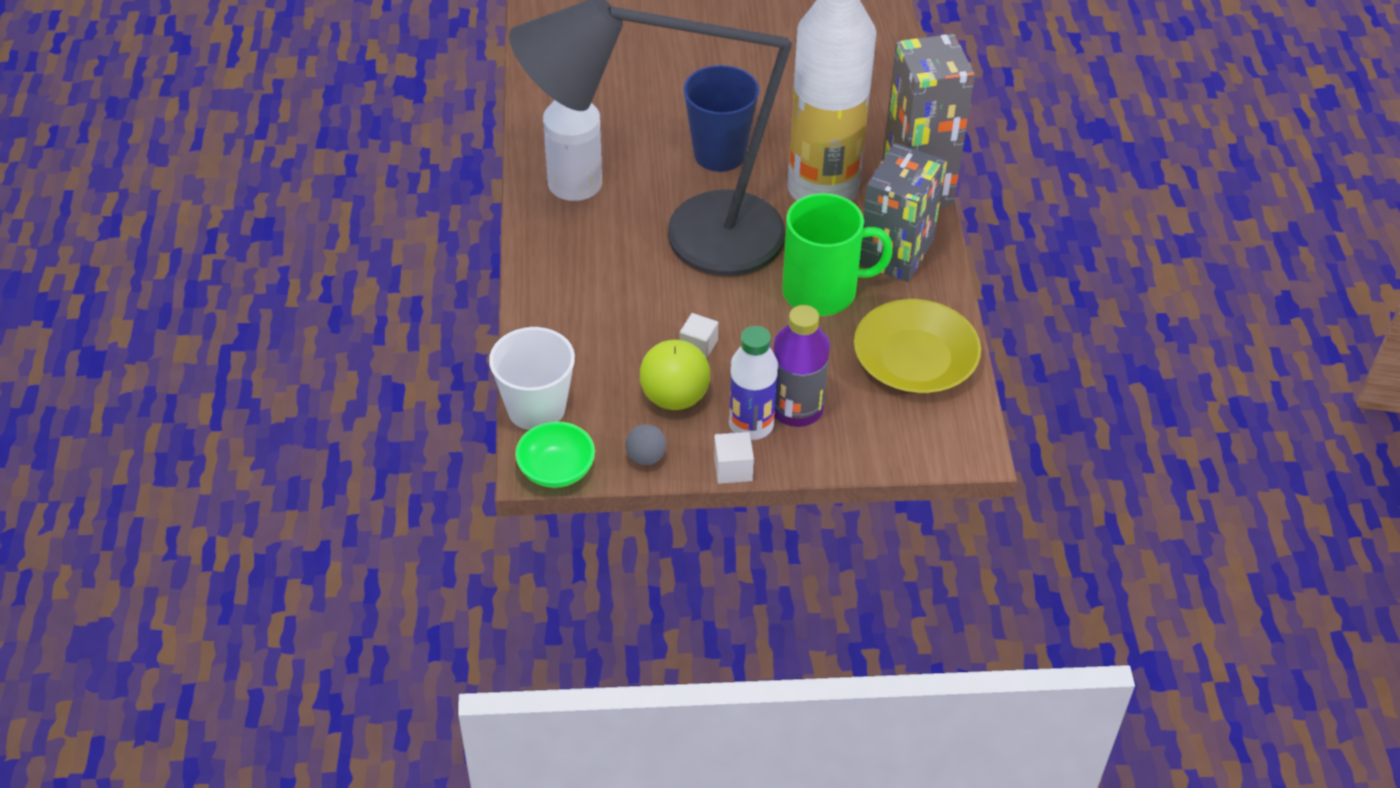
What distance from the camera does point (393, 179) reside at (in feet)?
11.665

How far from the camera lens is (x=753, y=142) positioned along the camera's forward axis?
202.1 centimetres

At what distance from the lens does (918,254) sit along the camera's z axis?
6.829 ft

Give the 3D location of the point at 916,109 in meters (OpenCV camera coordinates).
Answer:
(0.245, -0.322, 2.039)

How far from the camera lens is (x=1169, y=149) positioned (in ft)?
11.948

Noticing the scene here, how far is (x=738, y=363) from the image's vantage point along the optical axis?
6.092 feet

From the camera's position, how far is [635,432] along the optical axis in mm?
1881

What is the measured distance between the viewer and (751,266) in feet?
6.823

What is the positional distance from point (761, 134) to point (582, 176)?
0.248 metres

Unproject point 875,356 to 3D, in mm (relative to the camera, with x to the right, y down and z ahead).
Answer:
(195, -42, 1998)

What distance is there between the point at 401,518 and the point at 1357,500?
1.618 meters

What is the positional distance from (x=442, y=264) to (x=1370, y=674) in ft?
5.847

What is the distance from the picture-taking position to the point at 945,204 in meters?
2.166

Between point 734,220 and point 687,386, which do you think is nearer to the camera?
point 687,386

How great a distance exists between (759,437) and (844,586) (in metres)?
1.052

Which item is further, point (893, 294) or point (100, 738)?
point (100, 738)

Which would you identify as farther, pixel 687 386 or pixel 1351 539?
pixel 1351 539
